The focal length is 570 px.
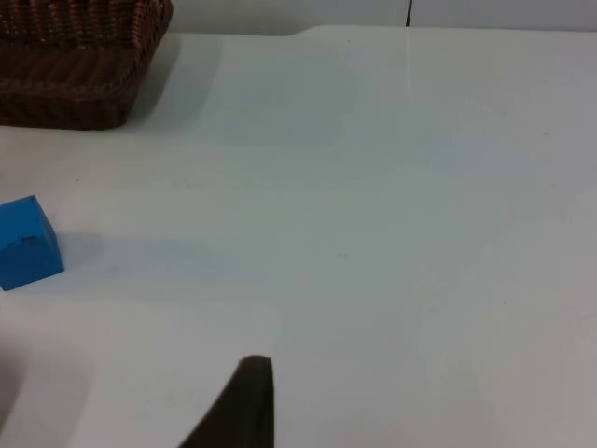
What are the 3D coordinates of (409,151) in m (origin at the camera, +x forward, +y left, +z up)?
(0.573, -0.113, 0.089)

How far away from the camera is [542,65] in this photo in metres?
0.67

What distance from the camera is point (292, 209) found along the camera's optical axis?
0.53m

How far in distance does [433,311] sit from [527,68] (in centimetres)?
36.6

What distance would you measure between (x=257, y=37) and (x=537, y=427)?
21.34 inches

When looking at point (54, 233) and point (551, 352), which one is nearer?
point (551, 352)

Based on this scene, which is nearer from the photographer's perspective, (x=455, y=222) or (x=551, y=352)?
(x=551, y=352)

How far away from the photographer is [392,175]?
0.55m

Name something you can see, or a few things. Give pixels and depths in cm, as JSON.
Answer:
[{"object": "blue cube", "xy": [27, 245], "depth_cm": 44.6}]

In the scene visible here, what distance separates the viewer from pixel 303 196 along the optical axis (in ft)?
1.76

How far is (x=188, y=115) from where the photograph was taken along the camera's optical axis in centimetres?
61.5

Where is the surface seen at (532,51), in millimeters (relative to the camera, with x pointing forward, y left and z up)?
(684, -279, 225)

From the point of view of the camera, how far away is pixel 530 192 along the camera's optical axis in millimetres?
534

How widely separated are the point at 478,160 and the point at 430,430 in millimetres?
286

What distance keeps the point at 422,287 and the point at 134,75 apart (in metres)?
0.35

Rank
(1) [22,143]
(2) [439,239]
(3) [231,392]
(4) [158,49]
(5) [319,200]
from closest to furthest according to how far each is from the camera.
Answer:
(3) [231,392]
(2) [439,239]
(5) [319,200]
(1) [22,143]
(4) [158,49]

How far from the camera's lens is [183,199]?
0.54 meters

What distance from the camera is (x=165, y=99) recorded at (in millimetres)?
634
